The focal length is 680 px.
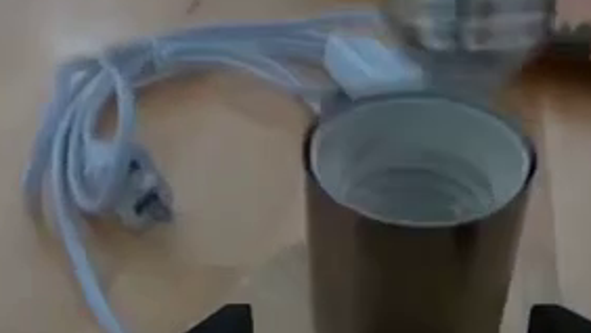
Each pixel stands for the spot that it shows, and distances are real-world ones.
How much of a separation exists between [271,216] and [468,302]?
11.6cm

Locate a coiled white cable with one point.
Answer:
(101,147)

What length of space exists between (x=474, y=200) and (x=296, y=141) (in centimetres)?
14.7

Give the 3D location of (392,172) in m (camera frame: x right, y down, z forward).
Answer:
(0.018, 0.001, 0.125)

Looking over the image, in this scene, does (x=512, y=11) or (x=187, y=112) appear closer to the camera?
(x=512, y=11)

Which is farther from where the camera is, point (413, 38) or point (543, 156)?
point (543, 156)

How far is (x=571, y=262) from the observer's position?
202mm

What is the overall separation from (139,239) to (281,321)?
6.1 centimetres

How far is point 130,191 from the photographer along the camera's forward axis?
21.8cm

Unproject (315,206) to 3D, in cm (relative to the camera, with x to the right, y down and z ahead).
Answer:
(0.4, 0.7, 11.8)

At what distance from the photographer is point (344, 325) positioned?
12.8 centimetres

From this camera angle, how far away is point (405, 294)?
0.12 meters

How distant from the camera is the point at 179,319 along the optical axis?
0.19m

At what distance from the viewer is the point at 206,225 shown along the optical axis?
0.23m

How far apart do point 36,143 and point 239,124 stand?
7.7 cm

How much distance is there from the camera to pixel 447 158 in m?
0.12

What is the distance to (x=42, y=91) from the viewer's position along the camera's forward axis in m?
0.30
